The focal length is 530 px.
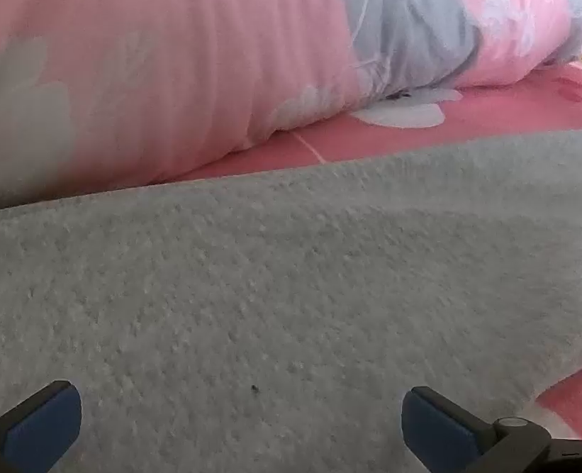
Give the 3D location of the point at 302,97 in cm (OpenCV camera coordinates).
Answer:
(0.9, -9.4, 35.3)

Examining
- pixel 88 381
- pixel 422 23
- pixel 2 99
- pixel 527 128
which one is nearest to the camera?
pixel 88 381

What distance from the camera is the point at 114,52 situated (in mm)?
247

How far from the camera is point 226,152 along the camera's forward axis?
333mm

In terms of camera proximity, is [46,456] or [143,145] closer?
[46,456]

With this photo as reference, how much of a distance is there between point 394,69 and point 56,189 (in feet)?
0.91

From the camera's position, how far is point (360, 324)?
20.3cm

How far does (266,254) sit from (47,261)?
9.6 cm

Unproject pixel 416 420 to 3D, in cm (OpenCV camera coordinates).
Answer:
(3.3, 4.7, 13.0)

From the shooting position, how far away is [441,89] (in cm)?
47.3

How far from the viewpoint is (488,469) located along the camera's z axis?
0.08 meters

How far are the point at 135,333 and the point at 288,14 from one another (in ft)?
0.74

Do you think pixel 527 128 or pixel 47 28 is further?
pixel 527 128

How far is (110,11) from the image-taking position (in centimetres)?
24.1

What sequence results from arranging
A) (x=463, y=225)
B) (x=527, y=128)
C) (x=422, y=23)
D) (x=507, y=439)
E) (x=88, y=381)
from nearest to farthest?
(x=507, y=439) → (x=88, y=381) → (x=463, y=225) → (x=422, y=23) → (x=527, y=128)

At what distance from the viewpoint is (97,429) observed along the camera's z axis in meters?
0.15

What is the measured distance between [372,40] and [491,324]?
0.25 metres

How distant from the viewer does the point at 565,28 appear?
54.1cm

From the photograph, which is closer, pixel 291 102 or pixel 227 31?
pixel 227 31

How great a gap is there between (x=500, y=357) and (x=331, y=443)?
7.6 cm

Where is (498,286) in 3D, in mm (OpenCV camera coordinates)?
(91, 21, 220)

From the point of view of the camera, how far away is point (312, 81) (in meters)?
0.35

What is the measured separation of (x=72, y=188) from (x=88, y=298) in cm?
8.7
